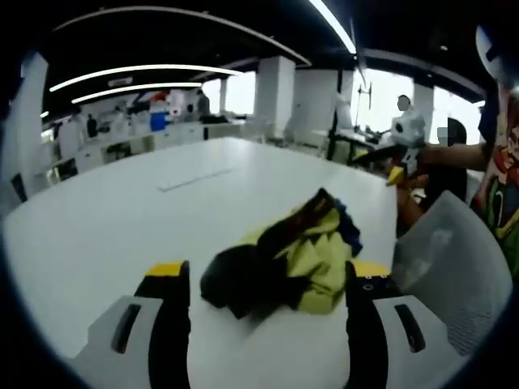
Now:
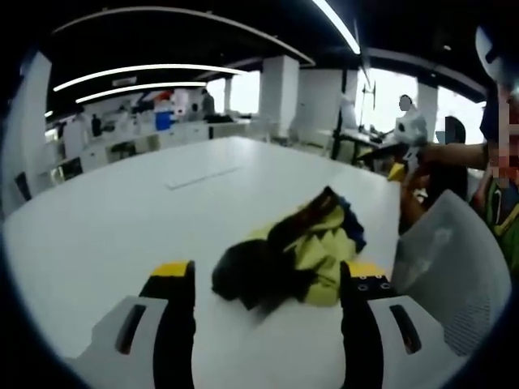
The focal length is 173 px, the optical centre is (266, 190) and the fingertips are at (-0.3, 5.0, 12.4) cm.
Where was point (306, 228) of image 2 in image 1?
[299, 232]
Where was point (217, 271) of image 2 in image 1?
[206, 279]
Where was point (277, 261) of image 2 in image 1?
[268, 268]
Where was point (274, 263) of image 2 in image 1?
[265, 270]
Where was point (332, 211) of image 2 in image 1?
[326, 214]
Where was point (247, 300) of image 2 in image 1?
[237, 309]
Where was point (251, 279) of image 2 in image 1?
[241, 286]
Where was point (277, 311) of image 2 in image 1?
[270, 319]
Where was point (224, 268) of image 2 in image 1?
[212, 275]
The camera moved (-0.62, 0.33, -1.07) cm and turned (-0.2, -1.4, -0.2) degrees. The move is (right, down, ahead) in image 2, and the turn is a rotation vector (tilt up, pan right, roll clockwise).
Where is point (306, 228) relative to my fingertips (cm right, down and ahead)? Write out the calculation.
Match in image 1: (299, 232)
Lens distortion: small
Corrected for the turn = (299, 232) rotated by (0.2, 1.4, 0.2) degrees = (303, 232)
Shift in y = 232 - 228 = 4 px, too small to triangulate
Depth by eye ≈ 25.7 cm
Right of the camera ≈ 6.1 cm
Down from the camera ≈ 5.9 cm
Offset = (right, down, depth) - fingertips = (6.1, 5.9, 25.7) - (-0.3, 5.0, 12.4) = (6.4, 0.9, 13.3) cm
Between the fingers? no
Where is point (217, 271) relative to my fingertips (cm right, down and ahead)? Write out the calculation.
Match in image 1: (206, 279)
Lens distortion: too large to triangulate
Depth by eye ≈ 18.8 cm
Right of the camera ≈ -5.9 cm
Down from the camera ≈ 9.9 cm
Offset = (right, down, depth) - fingertips = (-5.9, 9.9, 18.8) - (-0.3, 5.0, 12.4) = (-5.6, 4.9, 6.4) cm
Between the fingers? no
